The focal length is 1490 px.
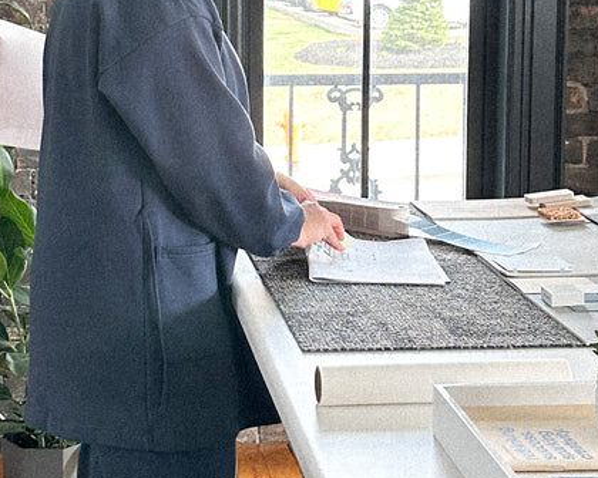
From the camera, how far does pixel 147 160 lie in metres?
1.98

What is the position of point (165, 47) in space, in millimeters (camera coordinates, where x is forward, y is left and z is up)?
(1917, 170, 243)

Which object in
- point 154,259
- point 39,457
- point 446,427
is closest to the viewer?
point 446,427

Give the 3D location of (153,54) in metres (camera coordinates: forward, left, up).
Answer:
(1.91, 0.19, 0.23)

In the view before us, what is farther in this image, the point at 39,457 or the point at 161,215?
the point at 39,457

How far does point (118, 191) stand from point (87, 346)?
0.22 metres

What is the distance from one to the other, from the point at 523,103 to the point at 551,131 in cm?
12

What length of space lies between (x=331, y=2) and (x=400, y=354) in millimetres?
2786

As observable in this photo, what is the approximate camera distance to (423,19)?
14.8 ft

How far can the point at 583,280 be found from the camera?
227 centimetres

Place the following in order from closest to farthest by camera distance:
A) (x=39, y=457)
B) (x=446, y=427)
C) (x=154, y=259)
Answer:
(x=446, y=427) < (x=154, y=259) < (x=39, y=457)

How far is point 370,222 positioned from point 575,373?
861 mm

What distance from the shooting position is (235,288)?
214 cm

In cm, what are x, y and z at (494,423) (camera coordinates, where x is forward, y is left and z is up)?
(153, -20, -19)

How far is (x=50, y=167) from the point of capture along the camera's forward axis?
2041 millimetres

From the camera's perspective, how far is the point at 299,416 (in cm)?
161

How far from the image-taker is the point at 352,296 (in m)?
2.12

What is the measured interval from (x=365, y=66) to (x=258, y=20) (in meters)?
0.35

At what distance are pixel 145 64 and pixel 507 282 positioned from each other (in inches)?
26.4

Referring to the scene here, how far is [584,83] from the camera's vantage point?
442 cm

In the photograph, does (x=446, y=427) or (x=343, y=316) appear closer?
(x=446, y=427)

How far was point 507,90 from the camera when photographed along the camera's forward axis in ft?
14.4
